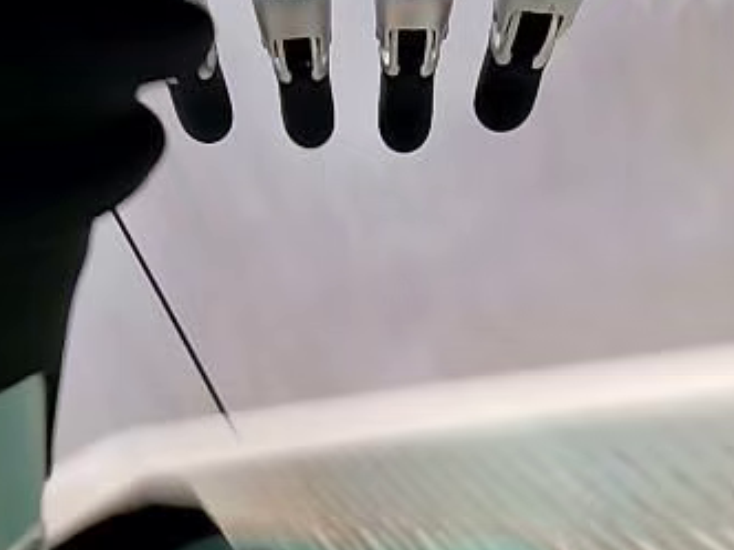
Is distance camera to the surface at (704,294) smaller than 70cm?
Yes
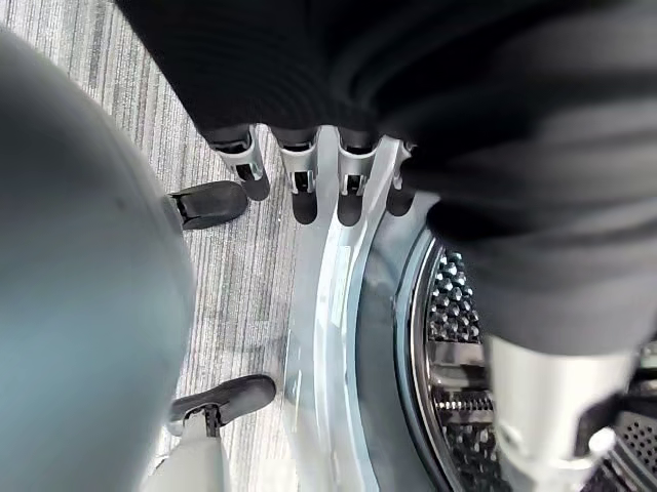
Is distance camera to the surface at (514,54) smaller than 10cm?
Yes
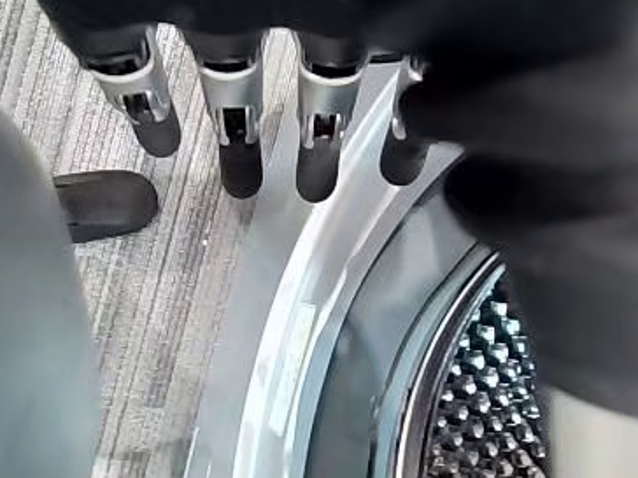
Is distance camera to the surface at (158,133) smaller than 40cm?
Yes
